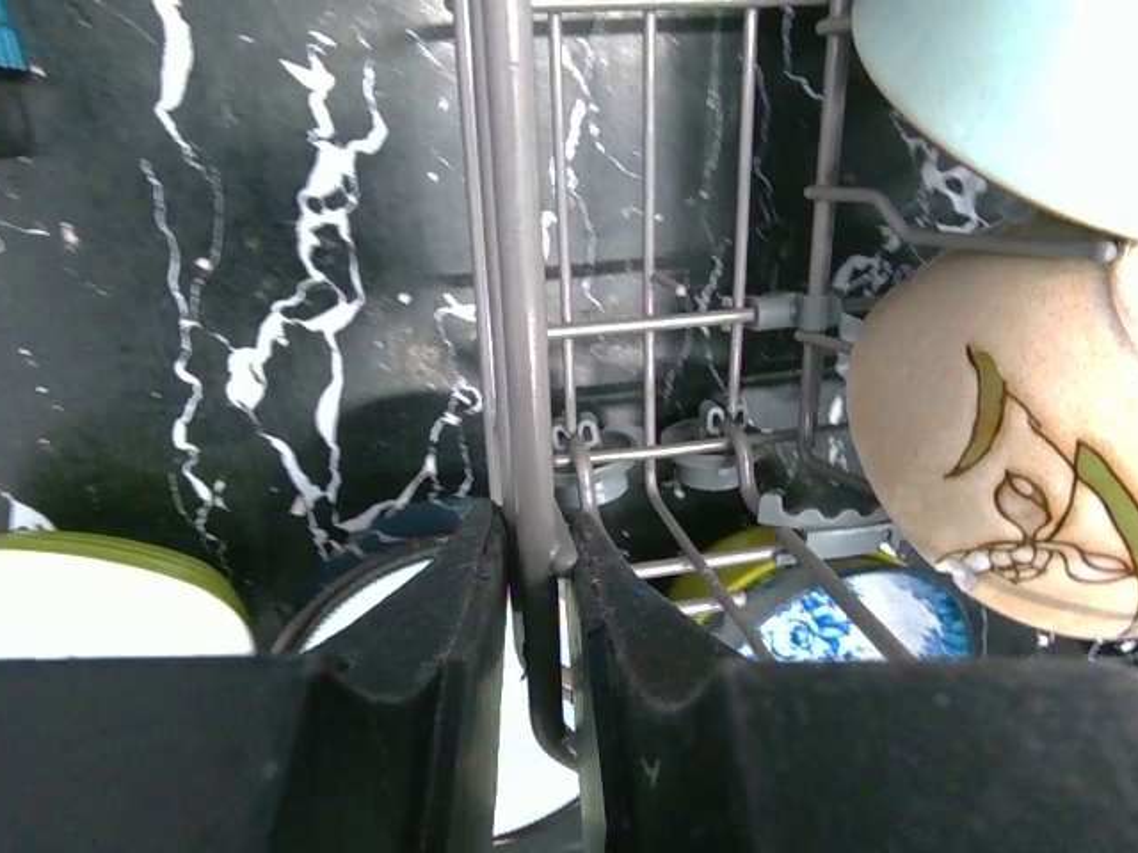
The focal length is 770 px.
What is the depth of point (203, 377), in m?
0.247
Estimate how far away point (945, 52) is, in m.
0.163
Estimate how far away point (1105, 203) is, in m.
0.157
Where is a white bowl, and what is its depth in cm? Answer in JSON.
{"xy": [1119, 105], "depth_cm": 14.9}
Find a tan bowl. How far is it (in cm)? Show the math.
Position in the image: (1081, 395)
Endpoints: (1081, 262), (1081, 637)
Apparent span = 637 − 262 = 375 px
Actual span ≈ 9.5 cm
Depth = focal length × actual span ÷ apparent span = 770 × 9.5 ÷ 375 = 19.5 cm
